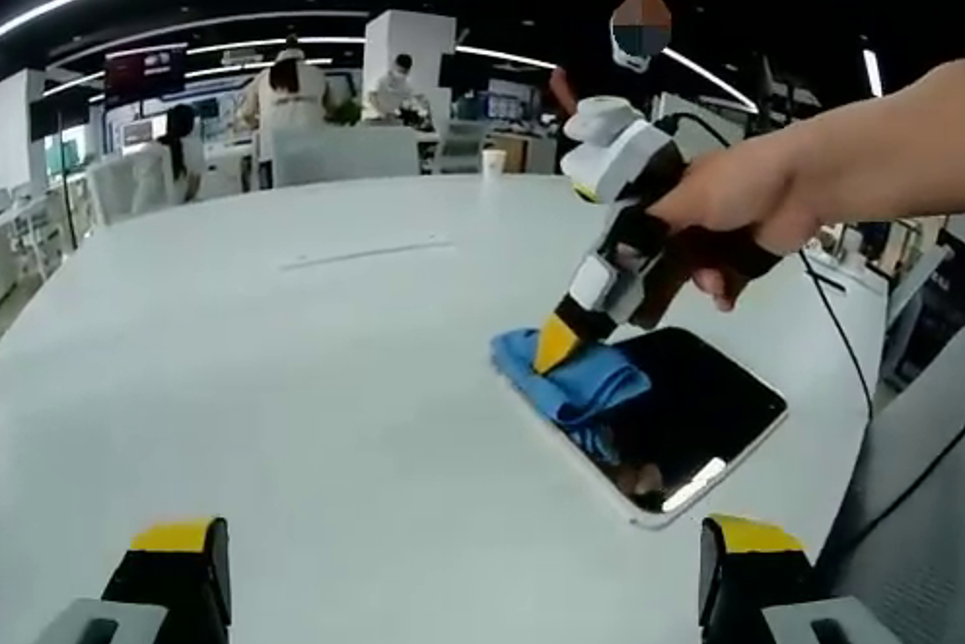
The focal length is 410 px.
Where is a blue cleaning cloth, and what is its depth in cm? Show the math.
Position in the image: (600, 380)
Endpoints: (542, 414), (604, 344)
Apparent size = √((604 − 542)² + (414 − 344)²) = 94 px
Physical size ≈ 6.6 cm
Depth = focal length × physical size / apparent size = 410 × 6.6 / 94 = 28.8 cm
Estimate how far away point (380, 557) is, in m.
0.193
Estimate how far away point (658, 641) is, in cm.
14.9
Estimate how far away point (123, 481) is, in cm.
20.6
